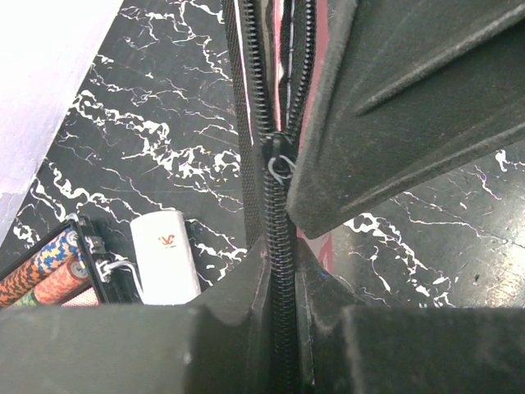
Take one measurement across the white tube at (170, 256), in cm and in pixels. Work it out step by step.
True span ≈ 6.4 cm
Opposite edges: (137, 263), (191, 253)
Span in the image = √((191 - 137)² + (263 - 253)²) = 55 px
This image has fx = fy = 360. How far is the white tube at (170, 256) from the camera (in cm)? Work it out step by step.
Distance from the camera = focal length × true span / span in the image = 360 × 6.4 / 55 = 41.9 cm
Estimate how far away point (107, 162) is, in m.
0.548
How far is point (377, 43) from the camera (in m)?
0.080
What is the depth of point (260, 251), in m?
0.120
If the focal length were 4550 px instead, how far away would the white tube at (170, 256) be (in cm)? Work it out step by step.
Distance from the camera = focal length × true span / span in the image = 4550 × 6.4 / 55 = 529.5 cm
